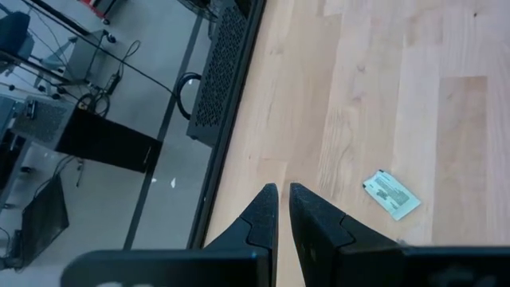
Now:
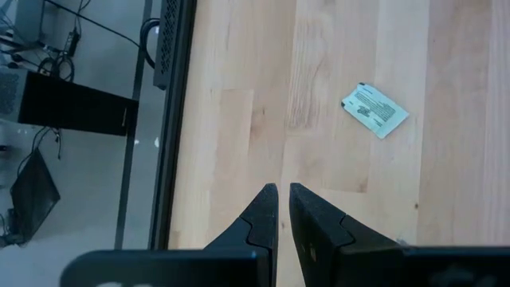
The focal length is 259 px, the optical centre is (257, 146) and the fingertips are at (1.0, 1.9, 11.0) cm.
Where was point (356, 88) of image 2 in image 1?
[376, 174]
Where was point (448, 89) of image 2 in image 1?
[453, 186]
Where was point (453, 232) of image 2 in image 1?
out of view
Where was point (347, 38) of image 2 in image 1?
[370, 131]
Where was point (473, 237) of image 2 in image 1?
out of view
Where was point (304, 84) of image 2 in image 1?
[331, 164]
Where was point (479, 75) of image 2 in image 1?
[479, 179]
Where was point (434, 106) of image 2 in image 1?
[442, 198]
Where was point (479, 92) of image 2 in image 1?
[479, 193]
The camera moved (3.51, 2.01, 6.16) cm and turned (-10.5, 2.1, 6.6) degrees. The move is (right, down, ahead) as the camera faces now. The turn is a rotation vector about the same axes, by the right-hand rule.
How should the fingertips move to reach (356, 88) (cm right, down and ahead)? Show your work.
In image 1: (376, 174)
Lens distortion: small
Corrected for the turn = (376, 174) rotated by (10.5, -2.1, -6.6) degrees = (365, 113)
Parallax in y = 113 - 88 = 25 px
Pixels from centre = 113 - 146 = -33 px
Depth = (focal length · move down - pixels from centre · move ahead) / parallax = (259 · 2.01 - (-33) · 6.16) / 25 = (520.59 - (-203.28)) / 25 = 723.87 / 25 = 29.0 cm
Right of the camera = (x - centre x) · depth / focal length = (356 - 257) · 29.0 / 259 = 11.1 cm
Down from the camera = (y - centre y) · depth / focal length = (88 - 146) · 29.0 / 259 = -6.5 cm
From the fingertips = (right, down, depth) - fingertips = (11.1, -6.5, 29.0) - (1.0, 1.9, 11.0) = (10.1, -8.4, 18.0) cm
Between the fingers? no
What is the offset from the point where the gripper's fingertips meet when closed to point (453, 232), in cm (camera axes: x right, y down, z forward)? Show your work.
In image 1: out of view, so can't triangulate
Depth by eye ≈ 23.7 cm
Right of the camera ≈ 18.2 cm
Down from the camera ≈ 8.0 cm
From the fingertips = (right, down, depth) - fingertips = (18.2, 8.0, 23.7) - (1.0, 1.9, 11.0) = (17.2, 6.1, 12.7) cm
Between the fingers? no
